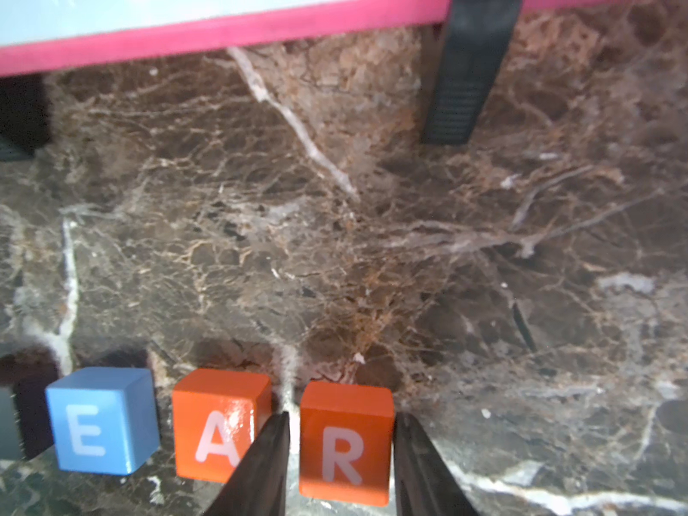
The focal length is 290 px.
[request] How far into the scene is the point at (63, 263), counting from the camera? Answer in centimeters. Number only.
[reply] 10.8
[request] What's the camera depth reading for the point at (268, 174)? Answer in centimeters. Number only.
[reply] 9.6
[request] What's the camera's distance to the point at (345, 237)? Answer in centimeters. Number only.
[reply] 9.7
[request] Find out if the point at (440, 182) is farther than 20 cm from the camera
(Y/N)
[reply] N
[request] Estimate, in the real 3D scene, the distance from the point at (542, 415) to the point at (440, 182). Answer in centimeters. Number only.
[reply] 8.0
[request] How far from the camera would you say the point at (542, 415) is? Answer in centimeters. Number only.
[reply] 9.8
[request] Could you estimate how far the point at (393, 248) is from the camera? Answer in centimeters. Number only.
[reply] 9.6
